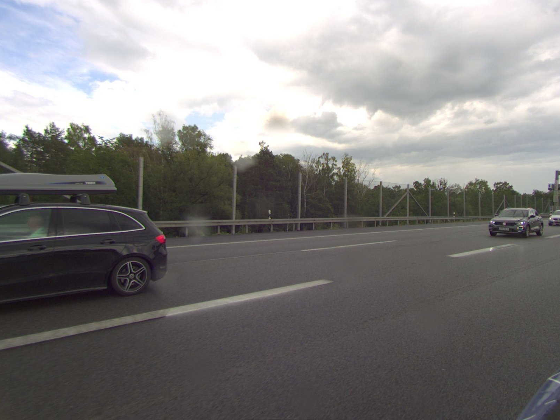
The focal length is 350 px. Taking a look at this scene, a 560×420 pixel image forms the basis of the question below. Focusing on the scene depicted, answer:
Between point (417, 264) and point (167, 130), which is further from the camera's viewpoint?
point (167, 130)

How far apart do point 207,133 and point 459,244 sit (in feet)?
120

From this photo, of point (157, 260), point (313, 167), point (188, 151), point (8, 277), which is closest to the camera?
point (8, 277)

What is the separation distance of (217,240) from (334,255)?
21.3 feet

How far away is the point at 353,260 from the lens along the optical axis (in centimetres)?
942

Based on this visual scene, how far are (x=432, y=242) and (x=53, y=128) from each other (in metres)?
59.6

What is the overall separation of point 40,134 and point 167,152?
16832 millimetres

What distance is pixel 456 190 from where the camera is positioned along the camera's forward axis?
4751 centimetres

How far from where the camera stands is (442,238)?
16112mm

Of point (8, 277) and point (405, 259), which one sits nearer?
point (8, 277)

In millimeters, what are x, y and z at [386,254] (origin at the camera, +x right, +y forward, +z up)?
(3272, 10627, -1325)

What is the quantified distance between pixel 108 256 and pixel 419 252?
9.18 metres

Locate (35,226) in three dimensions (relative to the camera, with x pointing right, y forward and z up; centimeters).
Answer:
(-355, 505, -23)

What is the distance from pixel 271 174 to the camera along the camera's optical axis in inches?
2255

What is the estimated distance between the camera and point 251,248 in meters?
12.2

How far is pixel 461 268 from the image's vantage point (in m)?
8.34

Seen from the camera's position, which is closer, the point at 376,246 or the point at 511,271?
the point at 511,271

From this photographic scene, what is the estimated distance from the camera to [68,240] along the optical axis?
5276 mm

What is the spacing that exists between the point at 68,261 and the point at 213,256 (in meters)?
4.98

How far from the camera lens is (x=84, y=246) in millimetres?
5414

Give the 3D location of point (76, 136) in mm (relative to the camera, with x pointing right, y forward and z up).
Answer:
(-33531, 57124, 11647)

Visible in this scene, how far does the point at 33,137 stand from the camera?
45.3 meters

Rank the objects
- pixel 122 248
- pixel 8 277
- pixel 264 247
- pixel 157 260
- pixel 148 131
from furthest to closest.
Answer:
1. pixel 148 131
2. pixel 264 247
3. pixel 157 260
4. pixel 122 248
5. pixel 8 277
